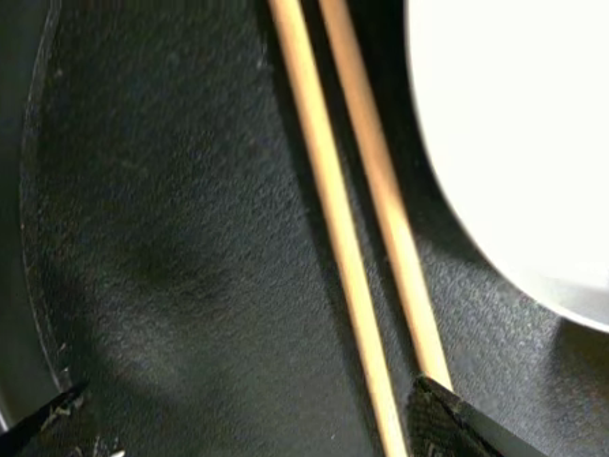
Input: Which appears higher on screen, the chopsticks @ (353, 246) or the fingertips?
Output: The chopsticks @ (353, 246)
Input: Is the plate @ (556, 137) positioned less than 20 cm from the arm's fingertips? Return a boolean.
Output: True
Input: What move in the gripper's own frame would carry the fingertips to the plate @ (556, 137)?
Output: Right: 8.4 cm; up: 4.6 cm; forward: 5.3 cm
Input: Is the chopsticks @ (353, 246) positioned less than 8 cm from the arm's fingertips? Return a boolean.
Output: True
